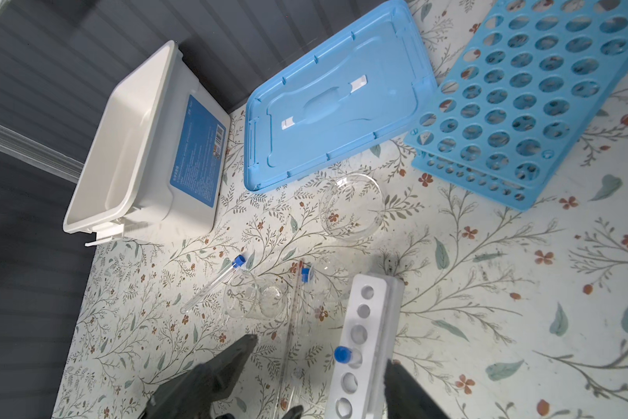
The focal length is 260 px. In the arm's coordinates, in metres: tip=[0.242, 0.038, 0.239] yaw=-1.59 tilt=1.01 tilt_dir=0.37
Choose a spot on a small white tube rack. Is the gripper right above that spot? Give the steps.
Small white tube rack: at (366, 320)
Where the gripper would land: (409, 363)
Error right in the picture ≈ -0.028 m
Error up in the picture ≈ 0.038 m
Picture right, in the arm's axes = (cos(yaw), sin(yaw)) = (cos(-1.59), sin(-1.59)) = (-0.019, -1.000)
Picture up, in the arm's axes = (-sin(yaw), cos(yaw)) = (1.000, -0.019)
Move = error right * picture right + error up * picture up = -0.028 * (-0.019, -1.000) + 0.038 * (1.000, -0.019) = (0.039, 0.027) m
Goal = tip + move = (0.242, 0.038) + (0.039, 0.027) = (0.281, 0.065) m
Length of the move = sqrt(0.039^2 + 0.027^2) = 0.047 m
Lined up (within 0.02 m)? 0.047 >= 0.02, so no
